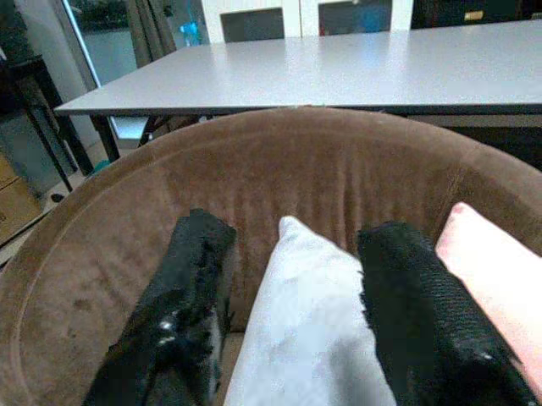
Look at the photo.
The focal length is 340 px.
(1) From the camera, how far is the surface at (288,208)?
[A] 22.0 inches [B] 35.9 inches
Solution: [A] 22.0 inches
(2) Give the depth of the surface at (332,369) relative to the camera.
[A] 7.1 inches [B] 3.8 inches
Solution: [A] 7.1 inches
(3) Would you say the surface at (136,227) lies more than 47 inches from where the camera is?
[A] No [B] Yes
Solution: [A] No
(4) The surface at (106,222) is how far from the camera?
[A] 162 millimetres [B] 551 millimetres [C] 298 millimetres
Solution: [B] 551 millimetres
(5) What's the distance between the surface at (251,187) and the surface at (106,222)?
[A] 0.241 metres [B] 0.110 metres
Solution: [A] 0.241 metres
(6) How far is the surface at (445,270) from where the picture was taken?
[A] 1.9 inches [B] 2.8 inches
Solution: [B] 2.8 inches
